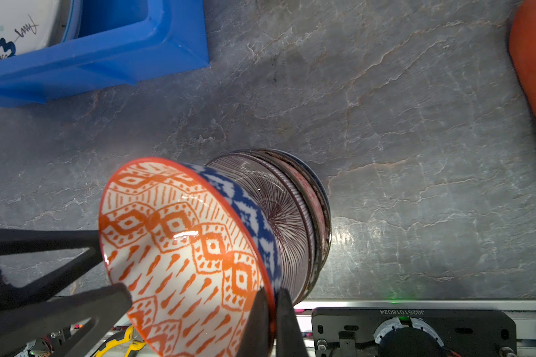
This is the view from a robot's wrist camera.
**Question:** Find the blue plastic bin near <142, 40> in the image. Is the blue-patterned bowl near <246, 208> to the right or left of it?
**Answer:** right

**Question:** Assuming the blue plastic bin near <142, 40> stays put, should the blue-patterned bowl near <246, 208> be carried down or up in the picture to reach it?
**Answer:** up

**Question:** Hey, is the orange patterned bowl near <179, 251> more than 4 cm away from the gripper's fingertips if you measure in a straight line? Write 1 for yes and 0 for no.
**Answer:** 1

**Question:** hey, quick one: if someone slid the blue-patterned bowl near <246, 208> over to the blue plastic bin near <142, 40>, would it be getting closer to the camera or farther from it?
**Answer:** farther

